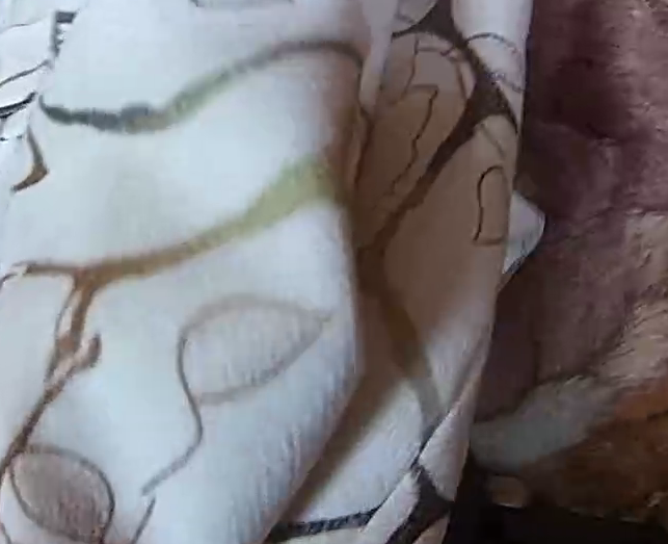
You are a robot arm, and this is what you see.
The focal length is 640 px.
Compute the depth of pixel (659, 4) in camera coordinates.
11.3 centimeters
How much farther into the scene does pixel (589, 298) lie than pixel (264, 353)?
4.0 centimeters
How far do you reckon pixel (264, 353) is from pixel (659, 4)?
10.7 centimeters
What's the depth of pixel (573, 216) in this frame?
11.9 centimeters
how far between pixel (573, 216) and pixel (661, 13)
4.6 centimeters
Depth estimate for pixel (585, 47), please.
12.5 centimeters
